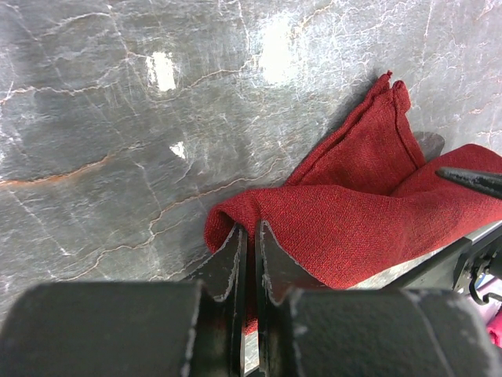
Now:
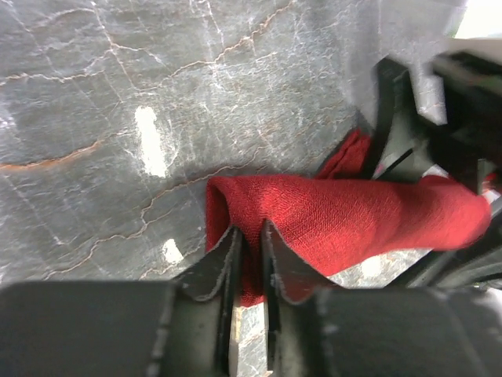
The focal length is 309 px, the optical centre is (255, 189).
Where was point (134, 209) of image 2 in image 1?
[142, 221]
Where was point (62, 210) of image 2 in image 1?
[69, 224]
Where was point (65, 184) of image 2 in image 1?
[73, 198]
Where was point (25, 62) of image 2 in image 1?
[32, 74]
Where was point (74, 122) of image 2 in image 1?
[84, 136]
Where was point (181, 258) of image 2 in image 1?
[186, 265]
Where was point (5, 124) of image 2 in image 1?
[10, 140]
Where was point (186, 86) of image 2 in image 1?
[206, 96]
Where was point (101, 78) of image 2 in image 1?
[115, 89]
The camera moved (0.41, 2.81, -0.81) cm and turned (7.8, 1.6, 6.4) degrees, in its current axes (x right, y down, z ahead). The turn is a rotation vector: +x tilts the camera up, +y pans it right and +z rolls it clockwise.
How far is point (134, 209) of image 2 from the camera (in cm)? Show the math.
Match in image 1: (142, 221)
Lens distortion: small
With the camera's turn undone = (142, 221) rotated by (-7.8, -1.6, -6.4) degrees = (136, 278)
Parallax in y = 278 - 209 = 69 px
Pixels from centre = 278 - 189 = 89 px
Depth = (focal length × move down - pixels from centre × move ahead) / parallax = (309 × 2.81 - 89 × (-0.81)) / 69 = (868.29 - (-72.09)) / 69 = 940.38 / 69 = 13.6 cm
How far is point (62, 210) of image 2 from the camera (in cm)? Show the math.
Match in image 1: (69, 224)
Lens distortion: small
With the camera's turn undone = (69, 224) rotated by (-7.8, -1.6, -6.4) degrees = (59, 291)
Parallax in y = 291 - 210 = 81 px
Pixels from centre = 291 - 189 = 102 px
Depth = (focal length × move down - pixels from centre × move ahead) / parallax = (309 × 2.81 - 102 × (-0.81)) / 81 = (868.29 - (-82.62)) / 81 = 950.91 / 81 = 11.7 cm
